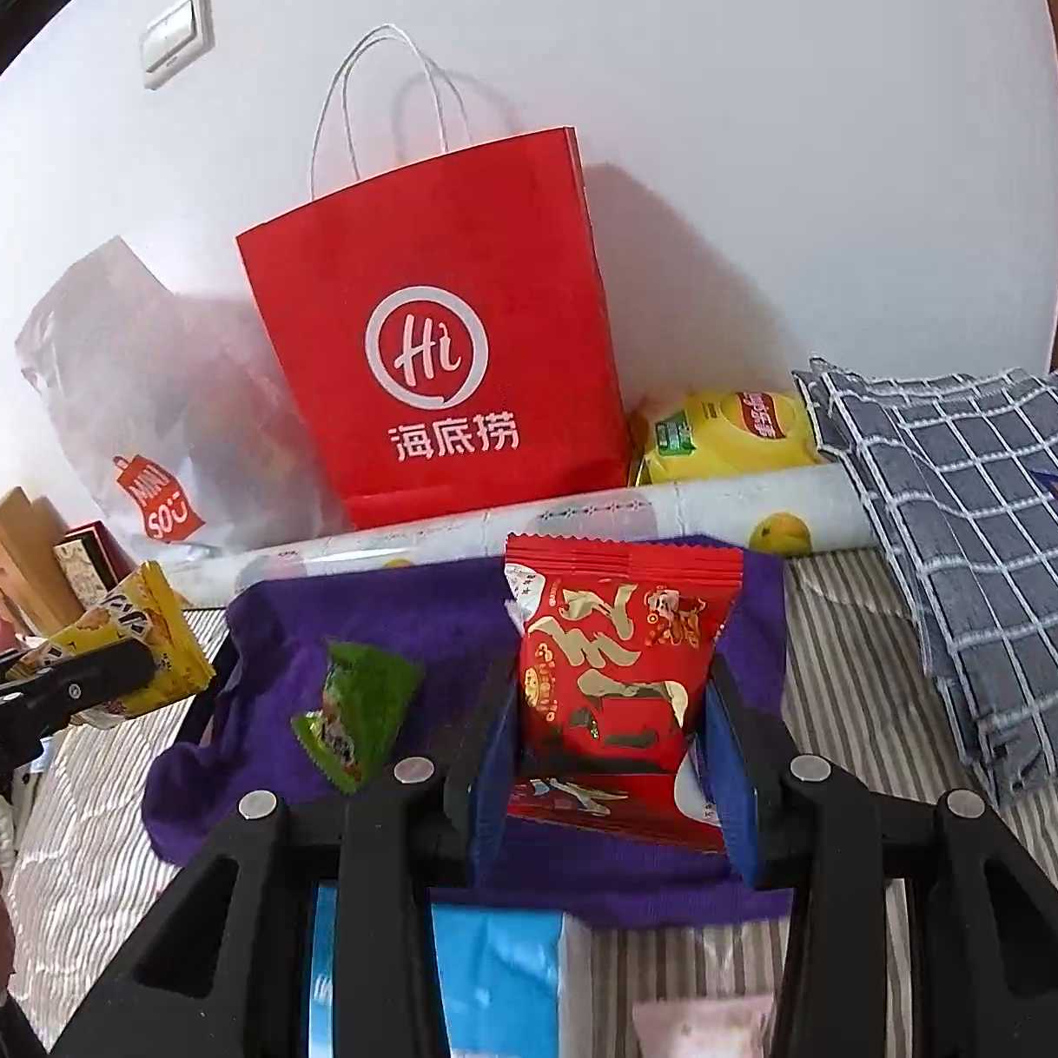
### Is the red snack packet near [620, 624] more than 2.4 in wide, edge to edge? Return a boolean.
false

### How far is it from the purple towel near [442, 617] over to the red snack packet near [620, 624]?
Roughly 10.0 in.

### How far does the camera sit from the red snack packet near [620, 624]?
4.1 in or so.

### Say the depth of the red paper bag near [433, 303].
I'd estimate 11.4 in.

